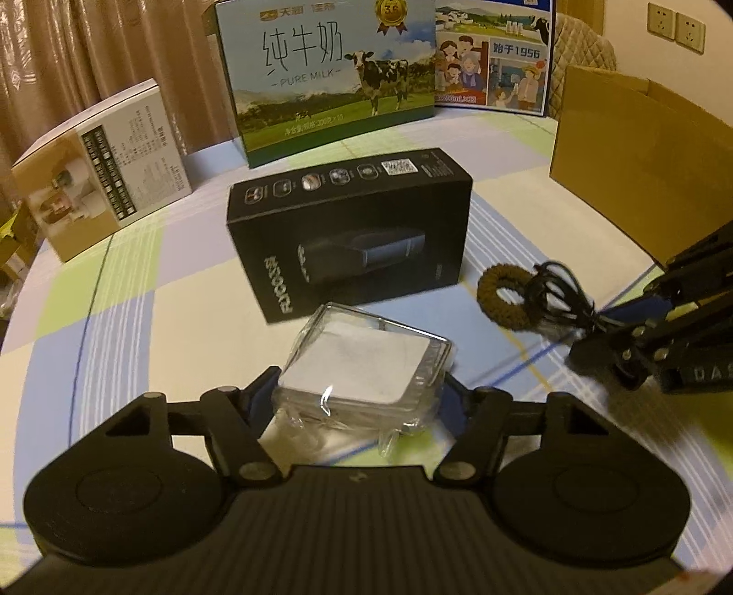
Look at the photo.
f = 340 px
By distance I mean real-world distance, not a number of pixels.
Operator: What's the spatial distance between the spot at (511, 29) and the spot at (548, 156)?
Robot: From the spot at (511, 29) to the spot at (548, 156) it is 22.3 cm.
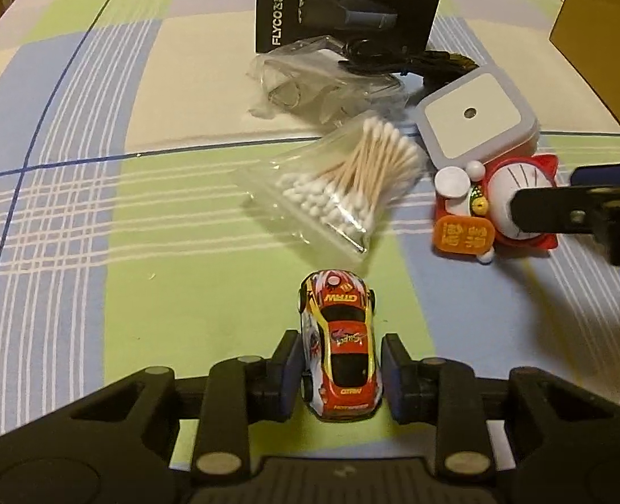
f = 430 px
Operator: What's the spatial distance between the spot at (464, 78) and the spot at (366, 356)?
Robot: From the spot at (464, 78) to the spot at (366, 356) it is 18.4 cm.
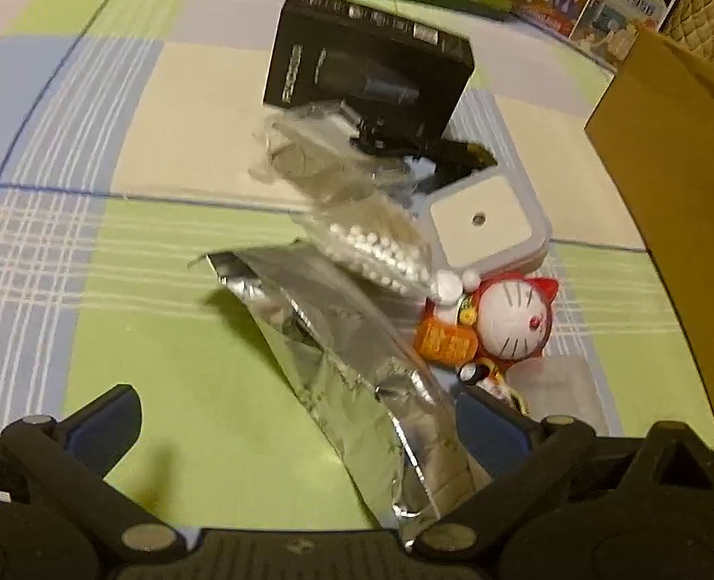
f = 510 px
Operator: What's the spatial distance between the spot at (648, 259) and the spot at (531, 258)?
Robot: From the spot at (648, 259) to the spot at (531, 258) it is 19.2 cm.
